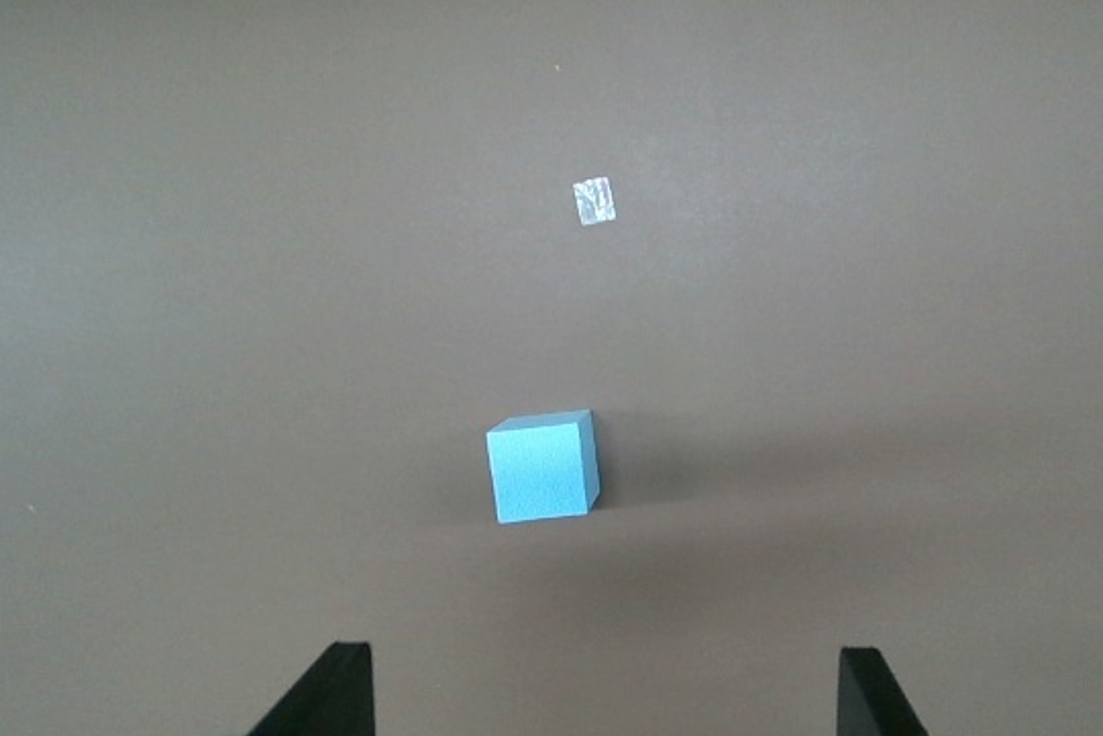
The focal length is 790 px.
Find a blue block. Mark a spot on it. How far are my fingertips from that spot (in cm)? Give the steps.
Where the fingertips would meet: pixel (609, 662), depth ≈ 16.4 cm
Blue block: pixel (541, 455), depth ≈ 49.5 cm
Forward = object depth - fingertip depth = 49.5 - 16.4 = 33.1 cm
Right of the fingertips ≈ -6.3 cm
Down from the fingertips ≈ -0.5 cm
Distance = √(forward² + right² + down²) = √(33.1² + (-6.3)² + (-0.5)²) = 33.7 cm
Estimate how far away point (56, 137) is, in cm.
55.1
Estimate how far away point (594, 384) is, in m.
0.553
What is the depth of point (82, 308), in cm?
56.4
